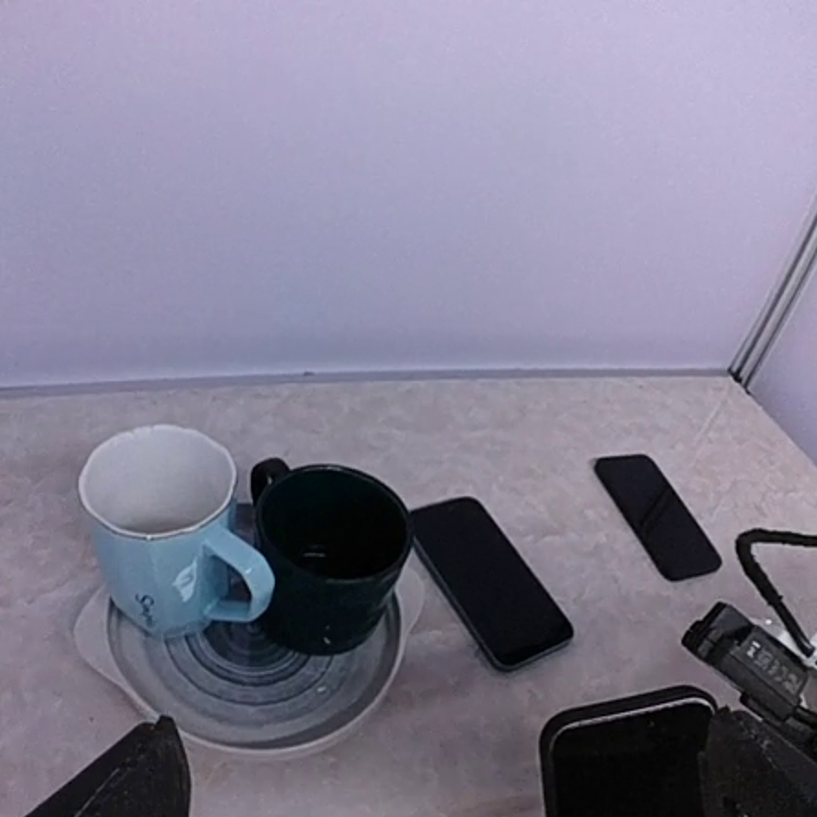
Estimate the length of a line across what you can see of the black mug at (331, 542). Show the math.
Real span ≈ 11.4 cm
Edges: (331, 466), (331, 654)
Apparent span = 654 - 466 = 188 px
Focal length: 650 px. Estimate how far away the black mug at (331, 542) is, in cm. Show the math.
Distance from the camera = focal length * real span / apparent span = 650 * 11.4 / 188 = 39.4 cm
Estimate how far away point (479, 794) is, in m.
0.342
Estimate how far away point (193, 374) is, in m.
0.591
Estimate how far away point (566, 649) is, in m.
0.440
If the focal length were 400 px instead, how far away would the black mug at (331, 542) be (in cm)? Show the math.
Distance from the camera = focal length * real span / apparent span = 400 * 11.4 / 188 = 24.3 cm
